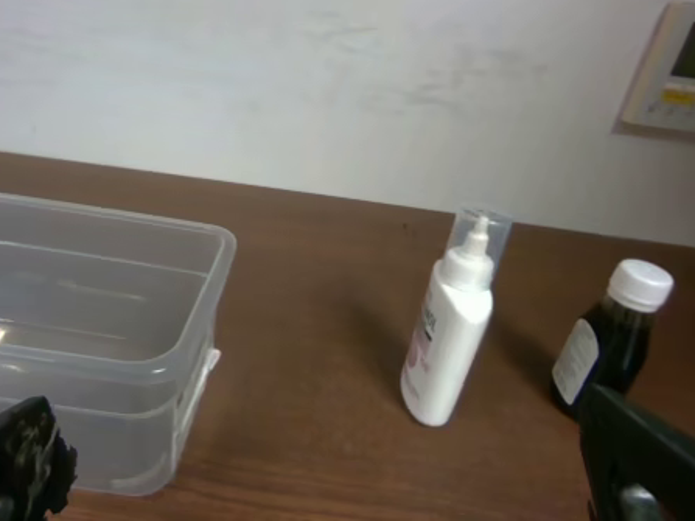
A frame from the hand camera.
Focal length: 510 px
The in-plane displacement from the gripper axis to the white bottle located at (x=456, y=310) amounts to 3.4 inches right and 3.2 inches down.
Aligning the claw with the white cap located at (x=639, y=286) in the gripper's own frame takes 8.0 inches right and 3.1 inches down.
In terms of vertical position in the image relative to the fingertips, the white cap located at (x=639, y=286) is further up.
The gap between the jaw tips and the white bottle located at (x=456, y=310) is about 8.1 inches.
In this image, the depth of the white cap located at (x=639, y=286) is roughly 11.8 inches.
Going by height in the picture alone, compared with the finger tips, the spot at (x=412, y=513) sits lower.
